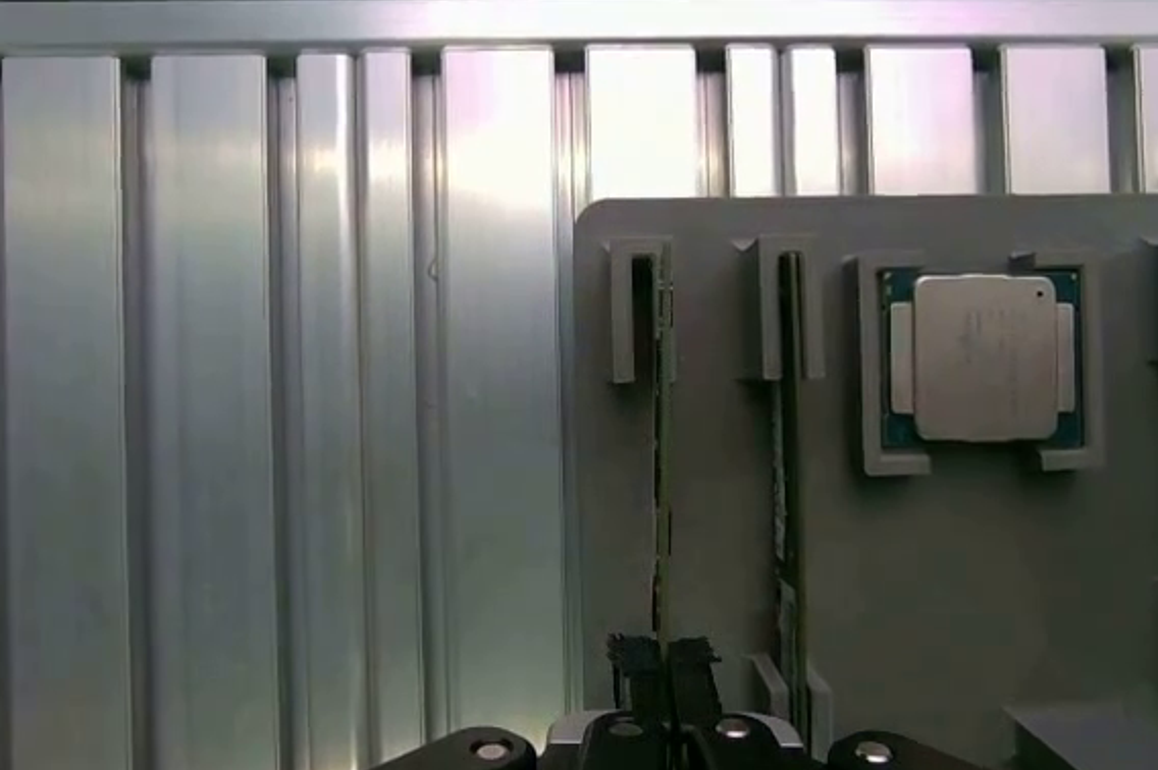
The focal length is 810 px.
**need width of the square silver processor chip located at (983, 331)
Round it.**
To grasp the square silver processor chip located at (983, 331), the gripper must open about 0.04 m.

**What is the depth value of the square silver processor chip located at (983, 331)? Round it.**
From where the picture was taken, the square silver processor chip located at (983, 331) is about 0.21 m away.

